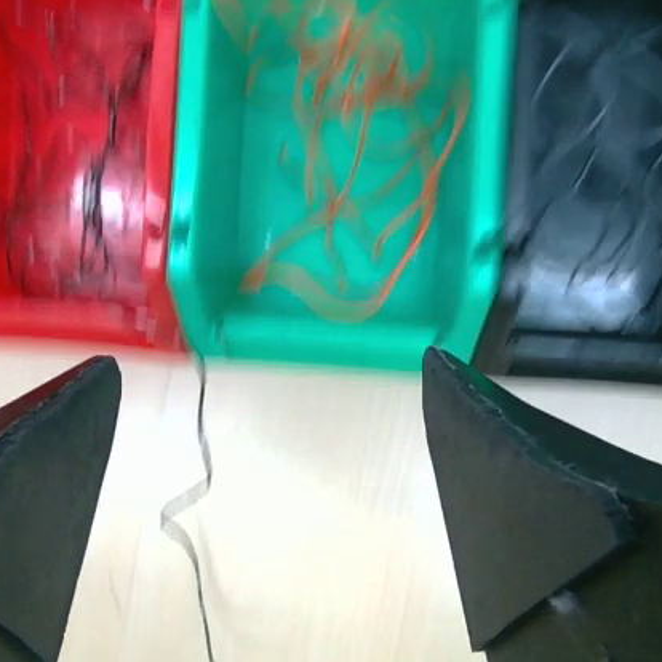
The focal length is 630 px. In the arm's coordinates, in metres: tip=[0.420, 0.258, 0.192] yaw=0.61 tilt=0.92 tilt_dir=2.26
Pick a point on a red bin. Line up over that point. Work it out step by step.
Red bin: pixel (34, 53)
Where the gripper would land: (309, 343)
Offset right in the picture ≈ -0.139 m
Offset up in the picture ≈ 0.145 m
Picture right, in the arm's axes = (cos(yaw), sin(yaw)) = (cos(0.61), sin(0.61)) = (0.820, 0.573)
Picture up, in the arm's axes = (-sin(yaw), cos(yaw)) = (-0.573, 0.820)
Move = offset right × picture right + offset up × picture up = -0.139 × (0.820, 0.573) + 0.145 × (-0.573, 0.820) = (-0.197, 0.039) m
Goal = tip + move = (0.420, 0.258) + (-0.197, 0.039) = (0.223, 0.297) m
Distance to move = √((-0.197)² + 0.039²) = 0.201 m
Lined up to begin with (within 0.02 m)? 0.201 ≥ 0.02, so no
